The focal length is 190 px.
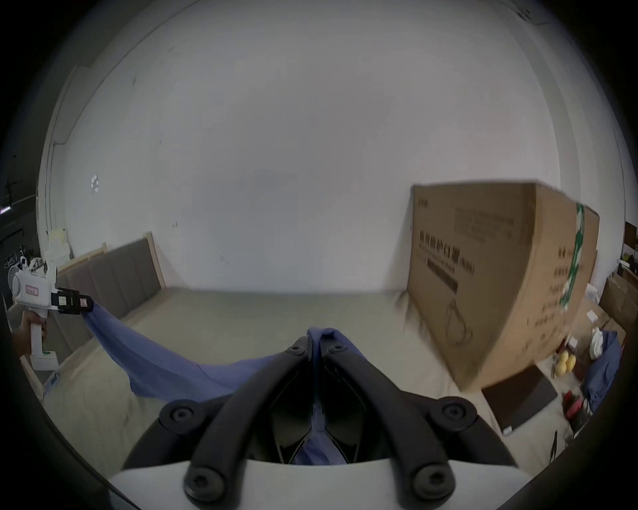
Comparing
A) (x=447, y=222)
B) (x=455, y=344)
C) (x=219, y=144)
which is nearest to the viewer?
(x=455, y=344)

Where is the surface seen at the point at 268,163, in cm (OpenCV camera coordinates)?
(-22.2, -40.5, 75.0)

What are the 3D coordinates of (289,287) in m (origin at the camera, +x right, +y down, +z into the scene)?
(-0.146, 0.159, 0.920)

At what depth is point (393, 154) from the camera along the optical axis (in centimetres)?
68.0

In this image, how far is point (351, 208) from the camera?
0.777 metres

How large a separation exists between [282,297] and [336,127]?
79.9 cm

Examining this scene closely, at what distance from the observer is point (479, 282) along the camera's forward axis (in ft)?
1.064

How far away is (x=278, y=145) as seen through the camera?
720mm

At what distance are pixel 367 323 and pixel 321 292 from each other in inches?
12.49

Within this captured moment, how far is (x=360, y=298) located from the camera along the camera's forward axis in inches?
32.37

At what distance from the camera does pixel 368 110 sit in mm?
627

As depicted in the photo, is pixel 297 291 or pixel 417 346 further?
pixel 297 291

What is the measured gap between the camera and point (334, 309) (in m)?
0.751

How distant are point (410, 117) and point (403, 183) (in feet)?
1.013

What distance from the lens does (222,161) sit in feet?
2.498

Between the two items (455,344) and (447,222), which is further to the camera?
(447,222)

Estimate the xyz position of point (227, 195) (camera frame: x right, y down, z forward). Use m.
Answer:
(-0.440, -0.288, 0.812)

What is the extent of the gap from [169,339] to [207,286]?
0.475 m

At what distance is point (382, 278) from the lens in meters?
0.861

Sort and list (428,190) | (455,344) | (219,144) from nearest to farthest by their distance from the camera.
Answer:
(455,344)
(428,190)
(219,144)

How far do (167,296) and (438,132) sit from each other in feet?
5.426

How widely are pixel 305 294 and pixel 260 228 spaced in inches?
14.77

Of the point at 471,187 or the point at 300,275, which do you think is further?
the point at 300,275
